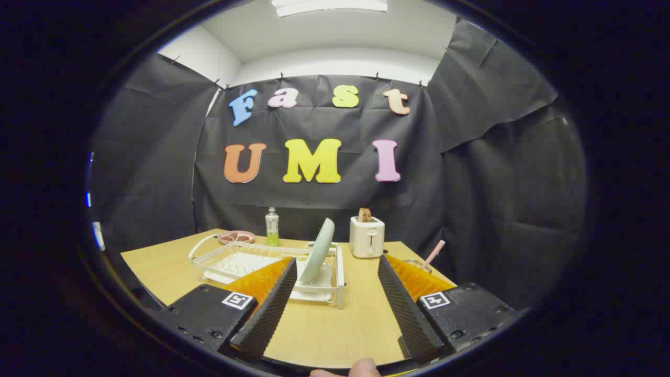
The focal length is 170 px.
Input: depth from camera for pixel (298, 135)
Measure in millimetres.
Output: Around 993 millimetres.
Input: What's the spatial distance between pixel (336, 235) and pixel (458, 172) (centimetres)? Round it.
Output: Around 86 centimetres, point to point.
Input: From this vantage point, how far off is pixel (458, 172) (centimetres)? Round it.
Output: Roughly 83 centimetres.
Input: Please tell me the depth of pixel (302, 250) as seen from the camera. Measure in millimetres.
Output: Its depth is about 530 millimetres.
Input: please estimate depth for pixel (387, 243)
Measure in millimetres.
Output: Roughly 854 millimetres.
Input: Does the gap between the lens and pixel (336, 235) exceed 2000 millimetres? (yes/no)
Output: No.
